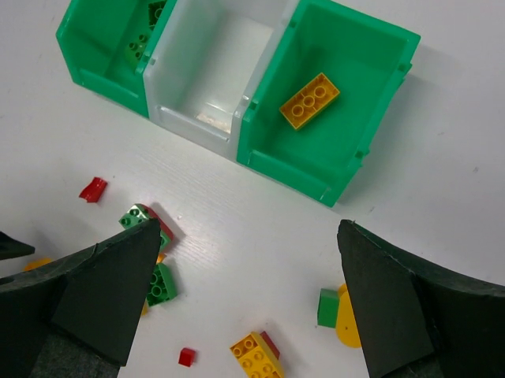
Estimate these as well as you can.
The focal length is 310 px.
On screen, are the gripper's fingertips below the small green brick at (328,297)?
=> No.
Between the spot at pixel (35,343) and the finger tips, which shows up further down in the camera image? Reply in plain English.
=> In the camera image, the spot at pixel (35,343) appears further down.
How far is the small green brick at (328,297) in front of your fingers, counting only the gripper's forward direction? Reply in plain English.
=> Measured along the approach axis, the fingertips are short of the small green brick at (328,297) by 4 cm.
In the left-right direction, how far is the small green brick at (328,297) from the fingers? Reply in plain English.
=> I need to move sideways to line up with the small green brick at (328,297), and the move is 8 cm right.
